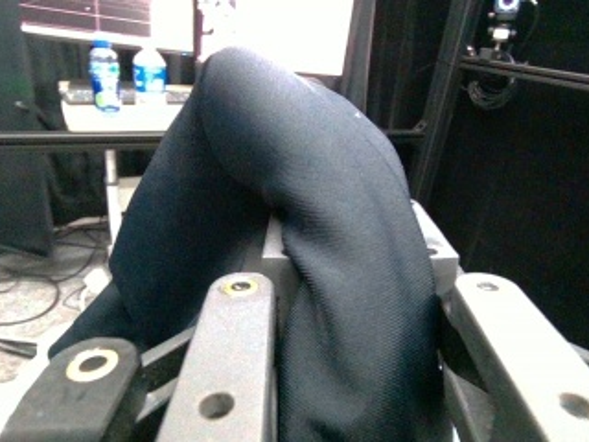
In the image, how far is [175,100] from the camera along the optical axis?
142.6 centimetres

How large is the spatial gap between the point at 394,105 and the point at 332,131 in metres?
1.45

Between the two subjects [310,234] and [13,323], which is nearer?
[310,234]

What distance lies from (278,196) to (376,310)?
33 mm

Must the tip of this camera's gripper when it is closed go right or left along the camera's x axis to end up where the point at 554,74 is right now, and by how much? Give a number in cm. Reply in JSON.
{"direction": "right", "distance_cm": 73.0}

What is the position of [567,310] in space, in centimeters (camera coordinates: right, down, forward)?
(85.4, 27.9, 119.4)

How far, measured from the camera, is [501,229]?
1.37 m

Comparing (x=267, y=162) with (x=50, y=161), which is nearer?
(x=267, y=162)

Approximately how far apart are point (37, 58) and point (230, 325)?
6.687 feet

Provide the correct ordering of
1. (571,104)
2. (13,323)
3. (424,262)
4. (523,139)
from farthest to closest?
1. (13,323)
2. (523,139)
3. (571,104)
4. (424,262)

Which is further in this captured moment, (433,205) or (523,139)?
(433,205)

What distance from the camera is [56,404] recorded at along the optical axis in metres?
0.05

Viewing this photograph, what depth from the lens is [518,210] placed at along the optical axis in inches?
51.21

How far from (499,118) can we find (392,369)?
57.56 inches

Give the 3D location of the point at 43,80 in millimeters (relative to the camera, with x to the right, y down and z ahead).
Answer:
(-1002, -564, 1632)

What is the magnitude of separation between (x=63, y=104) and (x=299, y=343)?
145.8 centimetres

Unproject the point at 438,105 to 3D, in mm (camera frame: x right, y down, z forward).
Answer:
(529, -421, 1428)

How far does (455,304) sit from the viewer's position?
0.08m

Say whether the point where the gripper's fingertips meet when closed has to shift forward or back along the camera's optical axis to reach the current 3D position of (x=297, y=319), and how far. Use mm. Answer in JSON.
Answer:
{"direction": "back", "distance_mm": 29}

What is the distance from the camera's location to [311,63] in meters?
1.64

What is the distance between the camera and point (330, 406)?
0.244 ft

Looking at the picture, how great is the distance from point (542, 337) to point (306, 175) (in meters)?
0.05

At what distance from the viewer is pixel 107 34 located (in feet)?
4.59

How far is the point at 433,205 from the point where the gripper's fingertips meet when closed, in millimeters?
1630

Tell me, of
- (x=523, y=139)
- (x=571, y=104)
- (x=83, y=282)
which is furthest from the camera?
(x=83, y=282)

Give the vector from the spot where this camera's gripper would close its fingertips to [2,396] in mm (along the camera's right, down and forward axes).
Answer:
(-342, 190, 348)

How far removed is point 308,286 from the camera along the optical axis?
0.08 m
